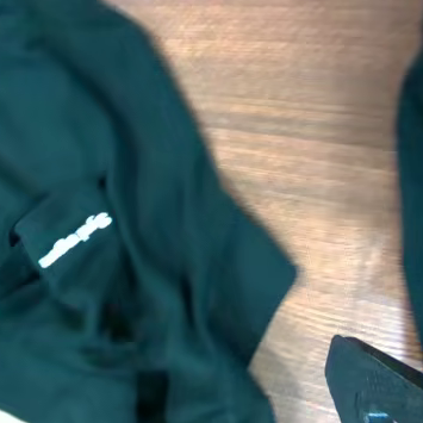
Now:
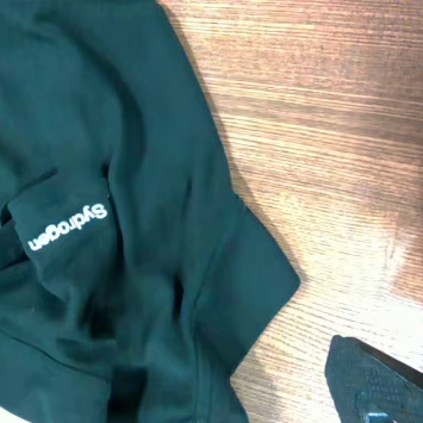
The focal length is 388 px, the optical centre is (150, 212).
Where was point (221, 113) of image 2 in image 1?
[203, 127]
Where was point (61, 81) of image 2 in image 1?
[52, 103]
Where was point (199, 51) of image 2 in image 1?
[181, 70]
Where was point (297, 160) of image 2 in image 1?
[276, 168]
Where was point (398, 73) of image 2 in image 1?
[366, 85]
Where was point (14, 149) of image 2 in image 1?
[11, 169]
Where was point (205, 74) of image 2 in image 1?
[187, 91]
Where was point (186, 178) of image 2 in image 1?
[173, 190]
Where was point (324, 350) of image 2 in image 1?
[310, 348]
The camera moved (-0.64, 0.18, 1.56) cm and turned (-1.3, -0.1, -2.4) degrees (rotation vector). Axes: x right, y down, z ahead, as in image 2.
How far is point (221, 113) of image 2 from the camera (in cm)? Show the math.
In image 1: (203, 127)
Lens distortion: small
Without the rotation = (203, 127) rotated by (1.3, 0.1, 2.4) degrees = (208, 120)
Disparity in x = 208 - 221 = -13 px
Pixels from centre = 208 - 150 = 58 px
Depth = (focal length * move right - pixels from centre * move ahead) / disparity = (388 * (-0.64) - 58 * 1.56) / (-13) = (-248.32 - 90.48) / (-13) = -338.8 / (-13) = 26.1 cm
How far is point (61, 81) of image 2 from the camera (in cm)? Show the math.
In image 1: (52, 103)
Lens distortion: small
Without the rotation = (52, 103) rotated by (1.3, 0.1, 2.4) degrees = (57, 89)
Disparity in y = 89 - 81 = 8 px, too small to triangulate
Depth by eye: about 29.8 cm
